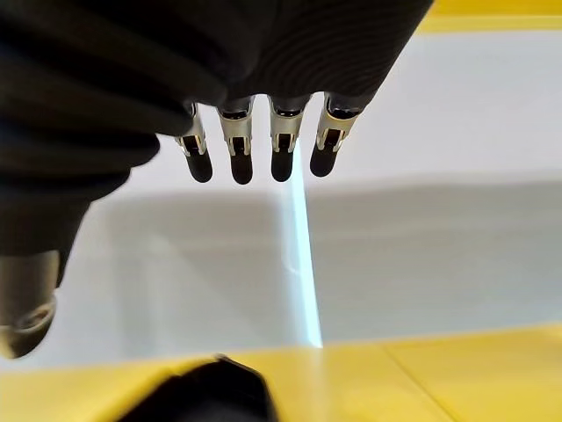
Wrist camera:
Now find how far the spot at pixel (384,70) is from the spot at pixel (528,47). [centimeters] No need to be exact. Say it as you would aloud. forty-seven centimetres
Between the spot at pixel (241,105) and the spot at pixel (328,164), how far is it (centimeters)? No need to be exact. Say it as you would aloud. seven centimetres
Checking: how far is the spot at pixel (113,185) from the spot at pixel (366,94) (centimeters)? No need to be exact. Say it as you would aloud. eight centimetres
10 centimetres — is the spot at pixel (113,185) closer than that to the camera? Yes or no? yes
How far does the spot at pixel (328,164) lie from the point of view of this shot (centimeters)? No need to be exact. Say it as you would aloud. seventeen centimetres
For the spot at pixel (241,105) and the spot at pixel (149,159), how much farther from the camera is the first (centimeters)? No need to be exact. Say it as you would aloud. six centimetres
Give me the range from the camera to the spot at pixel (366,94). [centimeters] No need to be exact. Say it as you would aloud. nine centimetres
